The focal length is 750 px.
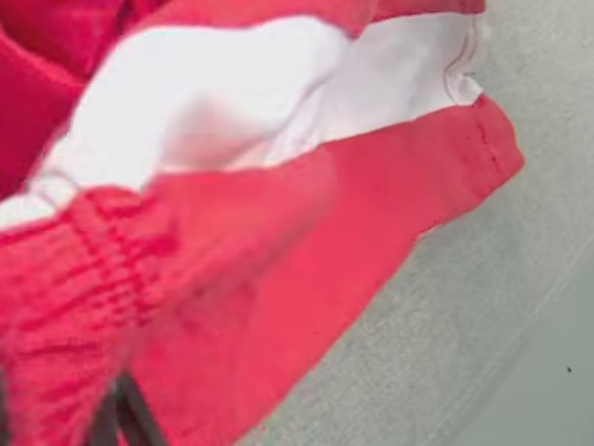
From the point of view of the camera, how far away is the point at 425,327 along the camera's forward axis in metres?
0.264

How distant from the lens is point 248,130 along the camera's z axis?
0.119 m

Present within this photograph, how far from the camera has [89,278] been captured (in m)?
0.087

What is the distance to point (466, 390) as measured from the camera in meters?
0.266

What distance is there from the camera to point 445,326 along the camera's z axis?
0.270 meters

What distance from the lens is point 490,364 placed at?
280mm

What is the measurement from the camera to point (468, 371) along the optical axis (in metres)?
0.271

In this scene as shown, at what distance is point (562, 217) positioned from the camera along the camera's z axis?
0.351 metres

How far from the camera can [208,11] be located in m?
0.120
